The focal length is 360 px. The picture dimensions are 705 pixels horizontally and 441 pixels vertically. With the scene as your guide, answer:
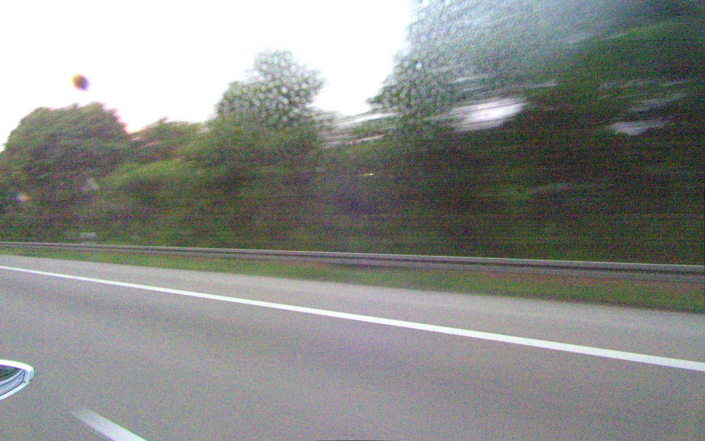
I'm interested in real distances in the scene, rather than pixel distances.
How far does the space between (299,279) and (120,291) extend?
4514mm

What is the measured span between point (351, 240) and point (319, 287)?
541cm

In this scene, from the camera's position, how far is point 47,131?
1067 inches

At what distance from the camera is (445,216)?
13.3 metres

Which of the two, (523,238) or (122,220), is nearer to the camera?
(523,238)

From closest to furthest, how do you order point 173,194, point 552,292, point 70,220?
point 552,292
point 173,194
point 70,220

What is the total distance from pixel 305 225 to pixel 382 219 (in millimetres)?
4088

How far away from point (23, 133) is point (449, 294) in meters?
35.9

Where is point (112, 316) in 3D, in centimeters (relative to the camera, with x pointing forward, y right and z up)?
(639, -426, -152)

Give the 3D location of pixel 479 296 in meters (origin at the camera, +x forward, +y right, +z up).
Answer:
(7.88, 2.76, -1.45)

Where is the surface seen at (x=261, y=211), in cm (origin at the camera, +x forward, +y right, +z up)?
(1789, -451, 74)

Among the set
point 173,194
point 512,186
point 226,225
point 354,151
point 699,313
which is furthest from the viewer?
point 173,194

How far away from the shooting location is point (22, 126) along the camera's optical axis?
1289 inches

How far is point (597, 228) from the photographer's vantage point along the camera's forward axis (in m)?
10.8

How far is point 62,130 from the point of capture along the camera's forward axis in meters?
27.7

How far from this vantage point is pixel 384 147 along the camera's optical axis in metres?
14.7

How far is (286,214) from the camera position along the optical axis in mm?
16735

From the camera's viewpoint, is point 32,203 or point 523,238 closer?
point 523,238

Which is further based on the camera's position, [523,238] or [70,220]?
[70,220]

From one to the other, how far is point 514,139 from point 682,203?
492 cm

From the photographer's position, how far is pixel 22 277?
1181cm

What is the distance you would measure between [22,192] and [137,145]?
12.1m

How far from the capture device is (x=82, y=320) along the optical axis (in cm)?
615
